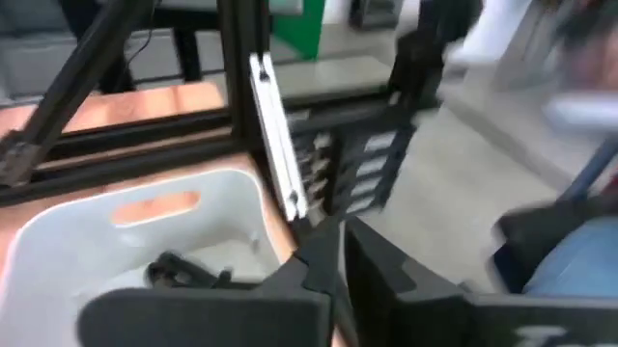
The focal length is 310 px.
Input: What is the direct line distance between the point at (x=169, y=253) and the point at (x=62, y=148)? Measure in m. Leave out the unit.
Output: 0.175
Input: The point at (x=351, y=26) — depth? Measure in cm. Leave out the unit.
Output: 289.2
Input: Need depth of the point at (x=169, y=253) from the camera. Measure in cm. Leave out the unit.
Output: 24.0
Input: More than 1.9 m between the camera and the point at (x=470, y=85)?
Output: yep
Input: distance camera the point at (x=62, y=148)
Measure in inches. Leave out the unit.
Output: 12.1
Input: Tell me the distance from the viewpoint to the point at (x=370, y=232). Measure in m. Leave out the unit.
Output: 0.089
